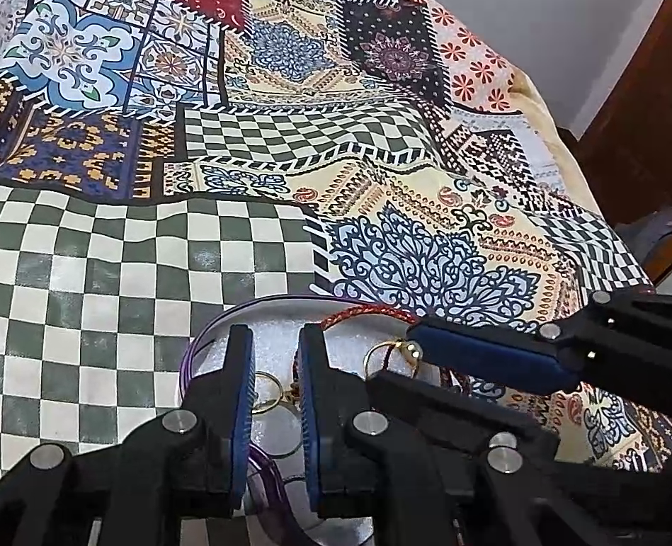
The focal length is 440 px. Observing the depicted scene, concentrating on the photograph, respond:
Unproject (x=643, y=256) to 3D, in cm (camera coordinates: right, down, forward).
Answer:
(110.5, -2.5, 127.1)

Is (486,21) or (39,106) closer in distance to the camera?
(39,106)

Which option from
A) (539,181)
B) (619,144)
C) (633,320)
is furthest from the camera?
(619,144)

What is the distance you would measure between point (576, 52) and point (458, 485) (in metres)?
2.132

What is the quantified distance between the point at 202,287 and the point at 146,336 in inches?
1.25

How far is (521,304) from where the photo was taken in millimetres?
227

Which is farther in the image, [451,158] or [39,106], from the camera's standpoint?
[451,158]

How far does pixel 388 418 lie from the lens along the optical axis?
86 mm

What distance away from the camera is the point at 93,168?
20.3 centimetres

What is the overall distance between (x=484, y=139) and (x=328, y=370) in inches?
20.31

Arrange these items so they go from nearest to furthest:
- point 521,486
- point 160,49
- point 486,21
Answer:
1. point 521,486
2. point 160,49
3. point 486,21

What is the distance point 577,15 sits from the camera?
1417mm

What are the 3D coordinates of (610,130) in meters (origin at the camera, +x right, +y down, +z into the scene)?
(1.352, -0.632, 1.715)

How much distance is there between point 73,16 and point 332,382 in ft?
1.260

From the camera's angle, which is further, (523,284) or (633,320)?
(523,284)

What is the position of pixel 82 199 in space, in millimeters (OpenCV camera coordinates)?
(-120, -33, 180)

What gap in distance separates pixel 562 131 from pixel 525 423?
2.348 metres

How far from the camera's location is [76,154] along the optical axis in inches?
8.27

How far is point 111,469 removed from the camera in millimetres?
67

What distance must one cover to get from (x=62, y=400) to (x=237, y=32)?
436 millimetres

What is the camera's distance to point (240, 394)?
0.090 metres

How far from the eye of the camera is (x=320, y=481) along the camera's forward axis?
7.4cm

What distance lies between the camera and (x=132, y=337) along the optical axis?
0.156 meters
